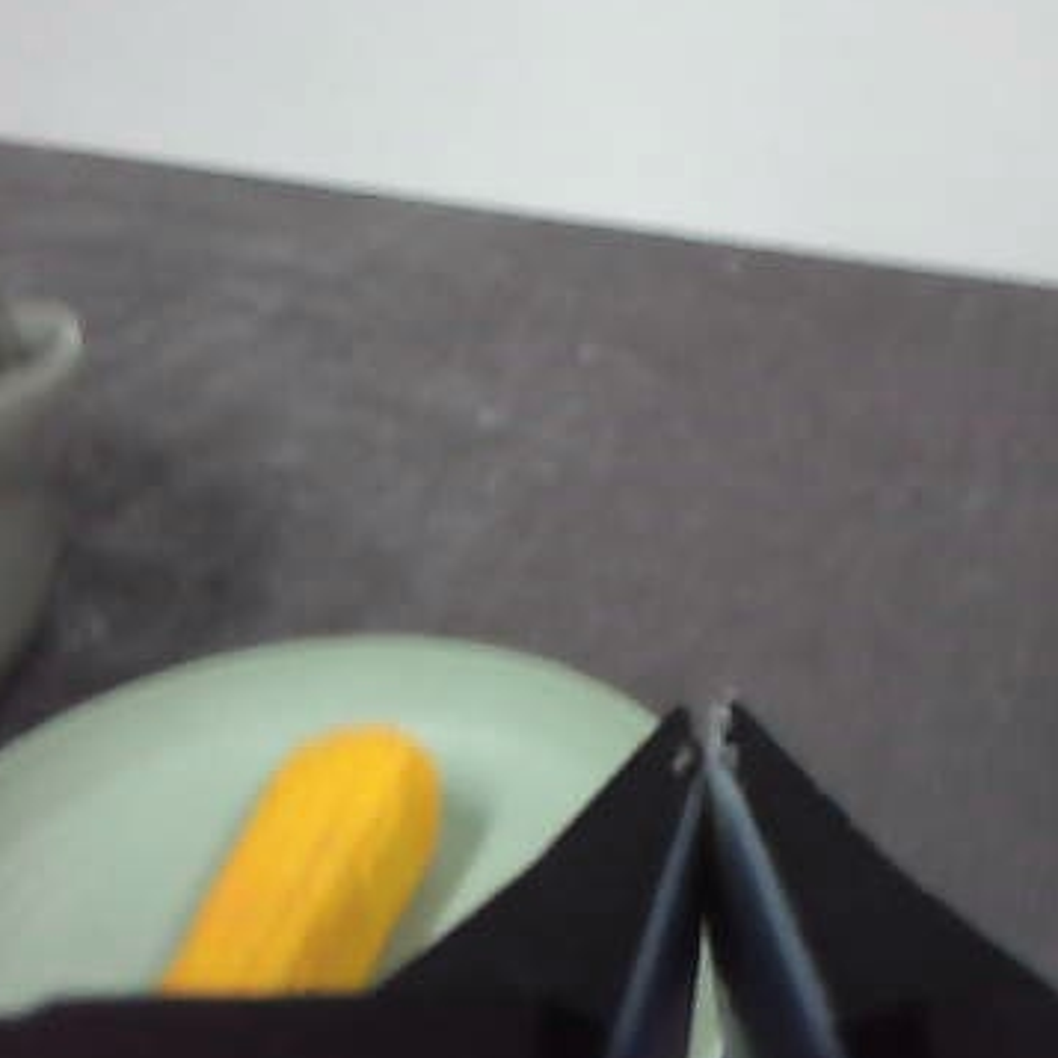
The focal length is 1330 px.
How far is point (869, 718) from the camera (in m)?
0.417
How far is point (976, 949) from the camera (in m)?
0.086
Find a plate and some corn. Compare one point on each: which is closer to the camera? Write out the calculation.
Plate: at (63, 840), depth ≈ 33.8 cm
Corn: at (318, 857), depth ≈ 29.9 cm
Compare the depths: 29.9 < 33.8
Answer: corn
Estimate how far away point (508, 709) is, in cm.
38.4
